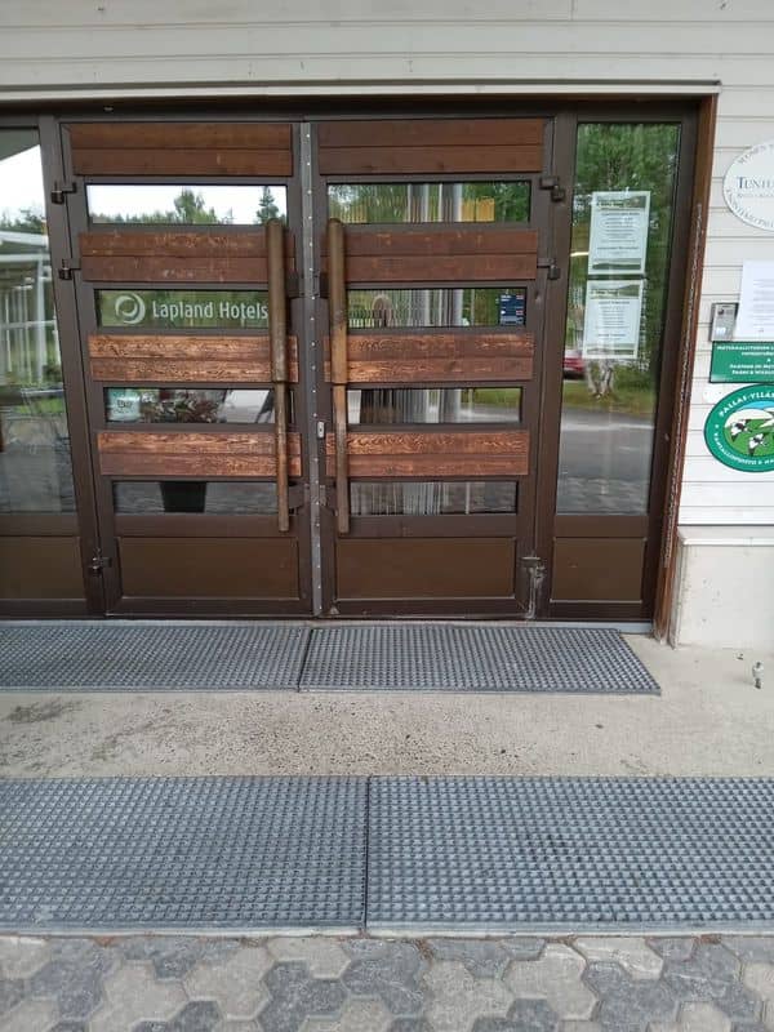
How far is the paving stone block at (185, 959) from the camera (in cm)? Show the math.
Opposite edges: (123, 953), (234, 953)
Physical span ≈ 29.1 cm
Span in pixels = 234 − 123 = 111 px
Focal length ≈ 710 px
Depth = focal length × physical span / span in pixels = 710 × 29.1 / 111 = 186.1 cm
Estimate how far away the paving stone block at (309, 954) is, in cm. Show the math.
Opposite edges: (269, 958), (349, 958)
Physical span ≈ 21.0 cm
Span in pixels = 349 − 269 = 80 px
Depth = focal length × physical span / span in pixels = 710 × 21.0 / 80 = 186.4 cm
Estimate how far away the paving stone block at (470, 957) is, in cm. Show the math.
Opposite edges: (431, 957), (509, 959)
Physical span ≈ 20.3 cm
Span in pixels = √((509 − 431)² + (959 − 957)²) = 78 px
Depth = focal length × physical span / span in pixels = 710 × 20.3 / 78 = 184.8 cm
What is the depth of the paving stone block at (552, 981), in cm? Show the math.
Opposite edges: (511, 990), (591, 990)
Physical span ≈ 20.2 cm
Span in pixels = 591 − 511 = 80 px
Depth = focal length × physical span / span in pixels = 710 × 20.2 / 80 = 179.3 cm
